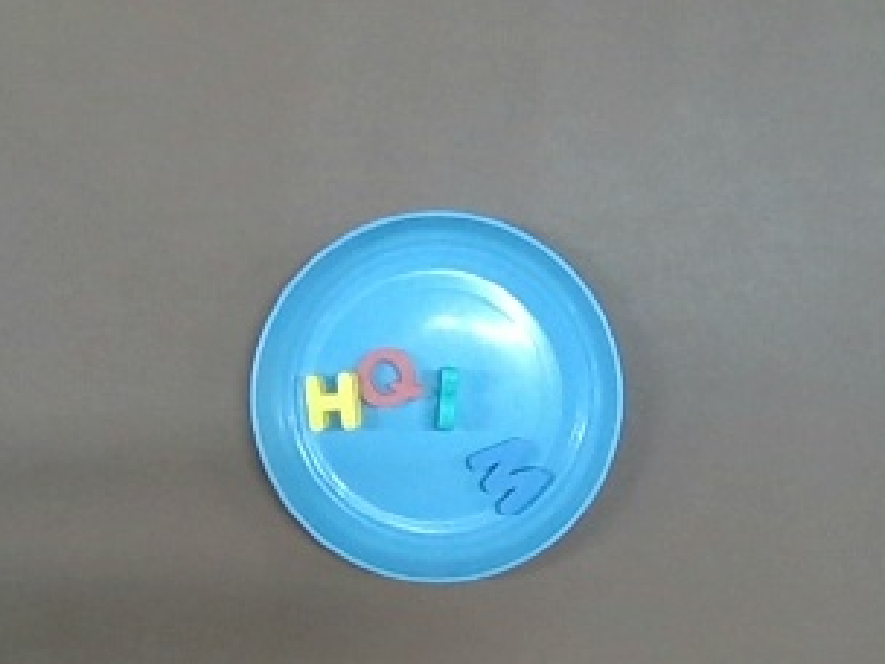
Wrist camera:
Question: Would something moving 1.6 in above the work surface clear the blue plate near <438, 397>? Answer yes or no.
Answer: yes

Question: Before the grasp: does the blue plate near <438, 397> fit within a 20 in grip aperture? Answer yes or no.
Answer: yes

